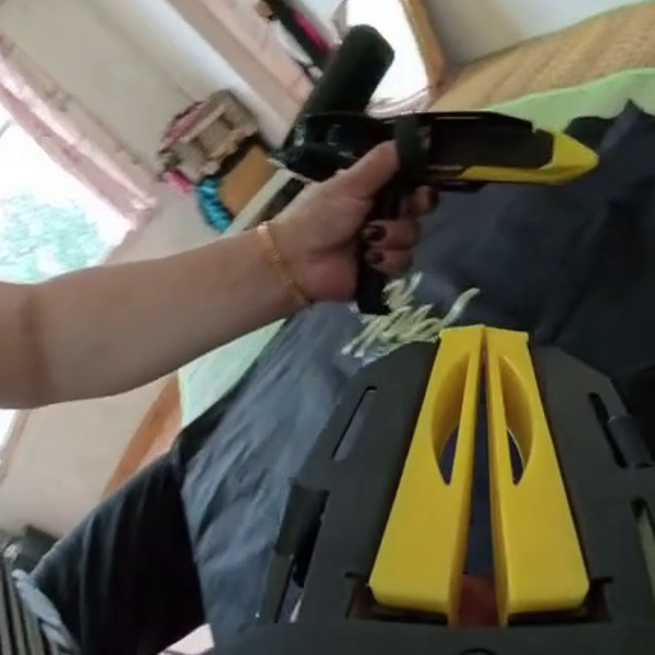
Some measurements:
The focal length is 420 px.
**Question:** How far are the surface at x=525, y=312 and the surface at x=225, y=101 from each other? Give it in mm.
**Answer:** 2462

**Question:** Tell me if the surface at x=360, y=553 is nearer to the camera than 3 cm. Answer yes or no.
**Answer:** No.

